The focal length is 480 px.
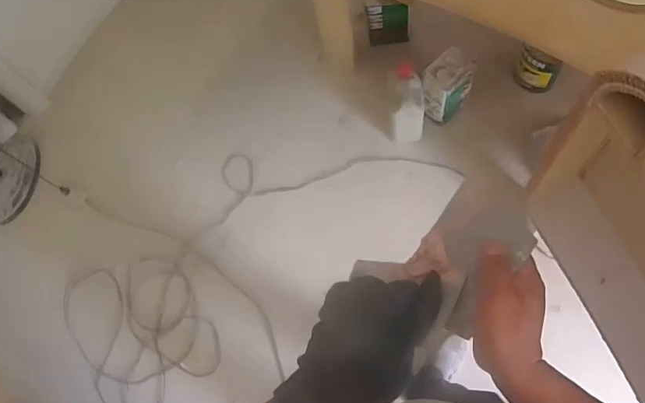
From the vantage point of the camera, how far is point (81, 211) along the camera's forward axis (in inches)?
65.42

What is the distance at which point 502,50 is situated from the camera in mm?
1472

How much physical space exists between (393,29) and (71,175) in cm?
131.6

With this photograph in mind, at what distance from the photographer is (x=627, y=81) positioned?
1.061 feet

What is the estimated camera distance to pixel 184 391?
1.390 meters

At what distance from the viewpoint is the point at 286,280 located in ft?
4.828

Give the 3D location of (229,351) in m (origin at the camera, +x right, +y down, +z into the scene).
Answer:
(-0.301, 0.454, 1.416)

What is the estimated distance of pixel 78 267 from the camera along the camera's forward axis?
1594 millimetres

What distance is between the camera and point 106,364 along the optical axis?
1460 mm

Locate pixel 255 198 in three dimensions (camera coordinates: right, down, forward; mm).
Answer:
(-221, -13, 1563)

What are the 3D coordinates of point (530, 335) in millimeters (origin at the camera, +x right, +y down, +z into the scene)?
(172, 110, 359)

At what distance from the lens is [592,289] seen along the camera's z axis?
59.9 cm

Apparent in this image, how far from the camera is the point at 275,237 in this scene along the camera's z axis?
1514mm
